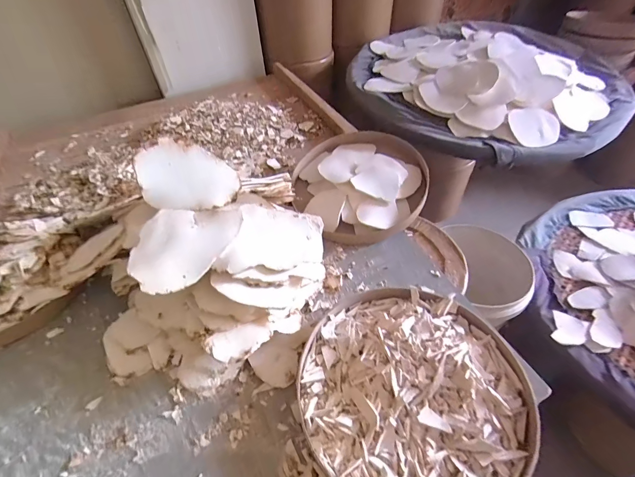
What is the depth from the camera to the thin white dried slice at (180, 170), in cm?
55.0
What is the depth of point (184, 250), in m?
0.50
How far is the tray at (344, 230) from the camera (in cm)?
72.3
